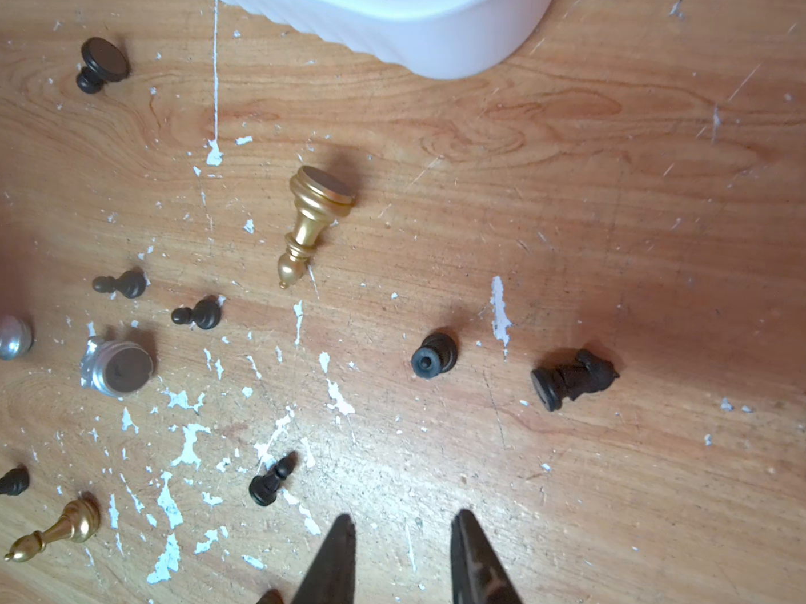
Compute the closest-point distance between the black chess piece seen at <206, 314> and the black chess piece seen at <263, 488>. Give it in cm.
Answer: 7.8 centimetres.
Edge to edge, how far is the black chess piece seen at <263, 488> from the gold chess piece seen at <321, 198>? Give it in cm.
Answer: 8.4 centimetres.
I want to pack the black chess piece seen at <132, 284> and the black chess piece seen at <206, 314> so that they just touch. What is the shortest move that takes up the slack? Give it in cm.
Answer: 4.7 centimetres.
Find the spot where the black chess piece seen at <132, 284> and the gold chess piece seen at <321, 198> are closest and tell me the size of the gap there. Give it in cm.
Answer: 10.2 centimetres.
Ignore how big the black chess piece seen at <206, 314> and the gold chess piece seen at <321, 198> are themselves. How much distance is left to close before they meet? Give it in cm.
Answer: 4.8 centimetres.
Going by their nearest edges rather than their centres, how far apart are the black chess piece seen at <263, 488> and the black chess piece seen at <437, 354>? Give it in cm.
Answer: 9.3 centimetres.
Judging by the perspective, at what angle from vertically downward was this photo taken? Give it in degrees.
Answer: 18 deg.
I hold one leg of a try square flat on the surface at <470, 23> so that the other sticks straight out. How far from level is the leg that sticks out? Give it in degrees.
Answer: 13 deg.
